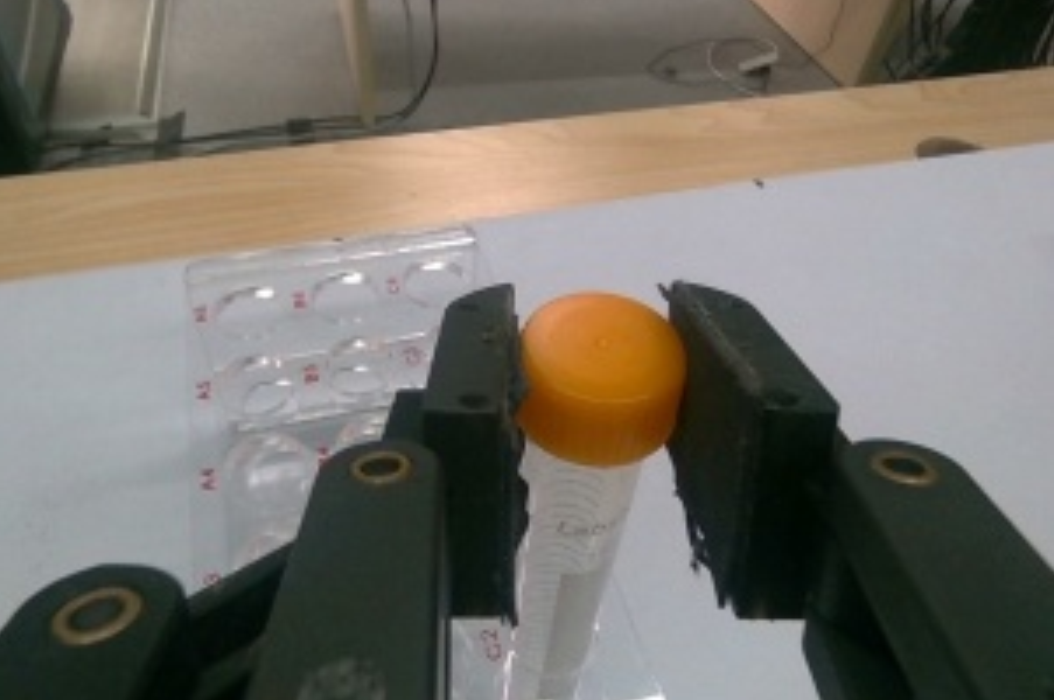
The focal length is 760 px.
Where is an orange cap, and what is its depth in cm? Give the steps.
Location: (600, 348)
Edge pixels: (528, 376), (682, 383)
Span in pixels = √((682 - 528)² + (383 - 376)²) = 154 px
Physical span ≈ 2.0 cm
Distance = focal length × physical span / span in pixels = 760 × 2.0 / 154 = 9.9 cm
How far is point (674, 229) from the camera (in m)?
0.334
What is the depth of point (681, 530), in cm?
23.5
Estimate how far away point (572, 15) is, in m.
1.954
